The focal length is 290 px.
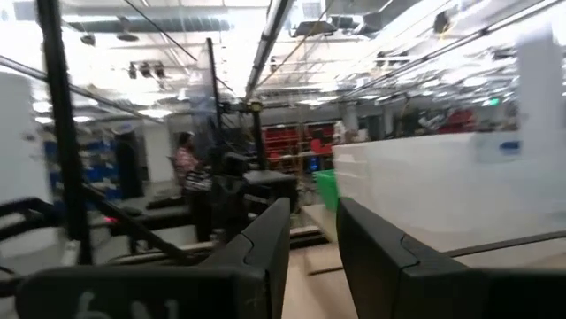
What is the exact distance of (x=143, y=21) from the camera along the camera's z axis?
3.511 m

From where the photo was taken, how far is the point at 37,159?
323.0cm

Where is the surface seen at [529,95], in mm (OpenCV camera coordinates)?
(3087, -862, 3656)

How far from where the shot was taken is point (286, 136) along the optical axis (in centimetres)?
495.4

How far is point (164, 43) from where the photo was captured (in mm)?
4058

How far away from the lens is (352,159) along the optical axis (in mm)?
514

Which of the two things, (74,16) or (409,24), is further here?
(409,24)

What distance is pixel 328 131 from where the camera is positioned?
504.3 centimetres

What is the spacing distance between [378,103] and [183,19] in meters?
3.380

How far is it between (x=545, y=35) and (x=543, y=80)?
526 mm

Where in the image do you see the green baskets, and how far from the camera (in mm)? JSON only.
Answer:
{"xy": [325, 188], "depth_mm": 699}

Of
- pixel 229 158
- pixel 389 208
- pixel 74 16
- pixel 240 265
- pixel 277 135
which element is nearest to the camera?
pixel 240 265

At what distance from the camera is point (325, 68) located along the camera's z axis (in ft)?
16.624

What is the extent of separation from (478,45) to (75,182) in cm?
498.8

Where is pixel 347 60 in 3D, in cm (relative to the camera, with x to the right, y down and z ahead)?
(102.9, -177.2, 502.2)

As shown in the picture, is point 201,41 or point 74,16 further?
point 201,41

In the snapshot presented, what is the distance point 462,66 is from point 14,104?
575.7 cm

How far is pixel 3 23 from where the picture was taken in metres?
3.143
